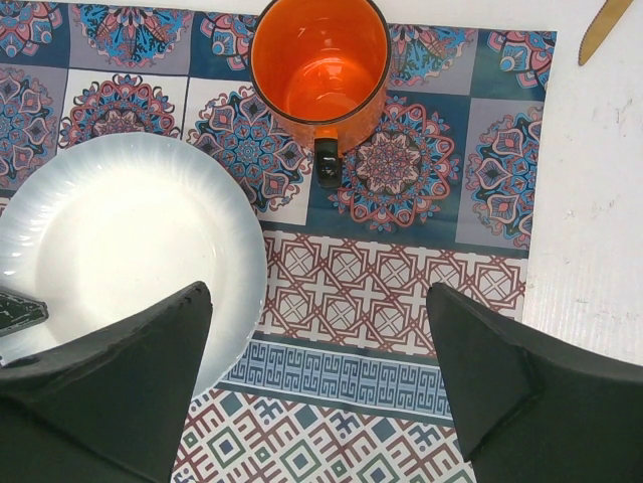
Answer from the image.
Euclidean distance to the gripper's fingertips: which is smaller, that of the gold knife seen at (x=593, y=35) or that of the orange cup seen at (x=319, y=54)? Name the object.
orange cup
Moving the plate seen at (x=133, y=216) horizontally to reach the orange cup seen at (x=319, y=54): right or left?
right
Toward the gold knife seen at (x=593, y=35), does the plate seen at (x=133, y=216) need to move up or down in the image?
up
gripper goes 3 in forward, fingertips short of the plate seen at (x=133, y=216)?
Yep.
